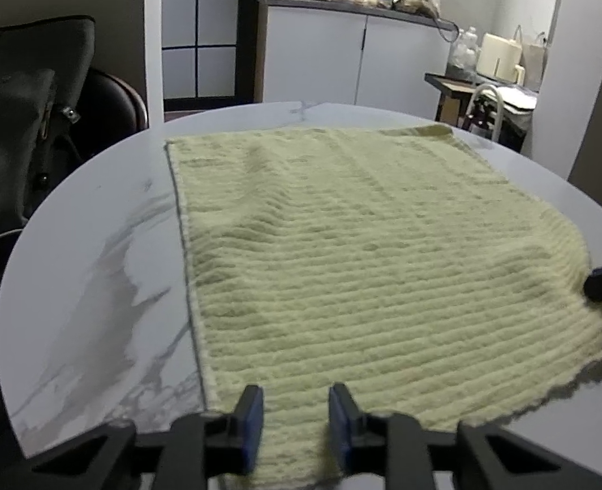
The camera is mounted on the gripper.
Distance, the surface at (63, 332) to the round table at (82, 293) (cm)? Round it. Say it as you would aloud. three centimetres
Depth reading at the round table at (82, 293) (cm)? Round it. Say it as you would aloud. twenty-one centimetres
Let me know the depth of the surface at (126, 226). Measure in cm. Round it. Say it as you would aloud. twenty-seven centimetres
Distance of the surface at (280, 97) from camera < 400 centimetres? yes
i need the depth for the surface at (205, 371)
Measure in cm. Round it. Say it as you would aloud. eighteen centimetres
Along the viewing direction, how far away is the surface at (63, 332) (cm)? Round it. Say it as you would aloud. nineteen centimetres
